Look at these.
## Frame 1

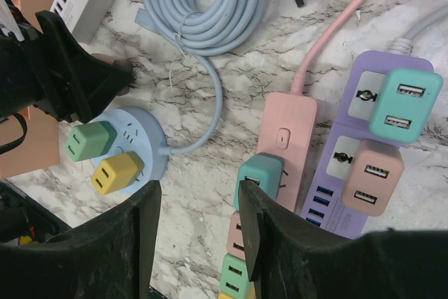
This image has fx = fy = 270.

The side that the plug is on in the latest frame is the right.
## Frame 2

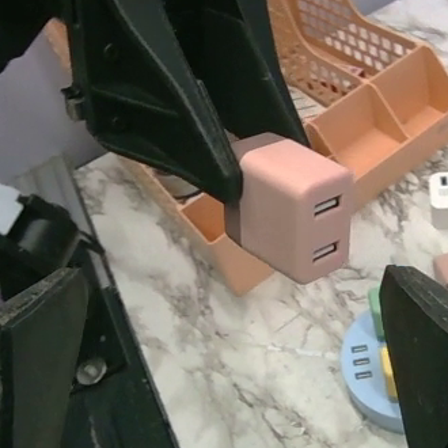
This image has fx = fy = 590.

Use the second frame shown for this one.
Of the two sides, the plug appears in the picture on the right.
